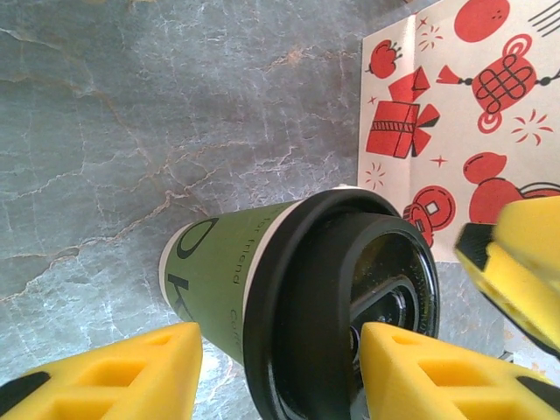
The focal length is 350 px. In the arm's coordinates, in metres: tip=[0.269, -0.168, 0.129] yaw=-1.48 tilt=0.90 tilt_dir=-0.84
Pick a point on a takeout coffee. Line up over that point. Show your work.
Takeout coffee: pixel (289, 297)
Where the gripper would land: (279, 338)
Error right in the picture ~ 0.005 m
Error up in the picture ~ 0.011 m
Picture right, in the arm's axes = (cos(yaw), sin(yaw)) = (cos(-1.48), sin(-1.48)) = (0.091, -0.996)
Picture up, in the arm's axes = (-sin(yaw), cos(yaw)) = (0.996, 0.091)
Move = error right * picture right + error up * picture up = 0.005 * (0.091, -0.996) + 0.011 * (0.996, 0.091) = (0.011, -0.004) m
New position = tip + move = (0.269, -0.168) + (0.011, -0.004) = (0.280, -0.172) m
Distance to move = sqrt(0.011**2 + (-0.004)**2) = 0.012 m
Lined up before the move (within 0.02 m)? 0.012 < 0.02, so yes
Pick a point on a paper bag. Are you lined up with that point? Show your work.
Paper bag: pixel (455, 105)
Where the gripper would land: (279, 338)
Error right in the picture ~ 0.203 m
Error up in the picture ~ 0.116 m
Picture right, in the arm's axes = (cos(yaw), sin(yaw)) = (cos(-1.48), sin(-1.48)) = (0.091, -0.996)
Picture up, in the arm's axes = (-sin(yaw), cos(yaw)) = (0.996, 0.091)
Move = error right * picture right + error up * picture up = 0.203 * (0.091, -0.996) + 0.116 * (0.996, 0.091) = (0.134, -0.192) m
New position = tip + move = (0.269, -0.168) + (0.134, -0.192) = (0.403, -0.360) m
Distance to move = sqrt(0.134**2 + (-0.192)**2) = 0.234 m
Lined up (within 0.02 m)? 0.234 >= 0.02, so no
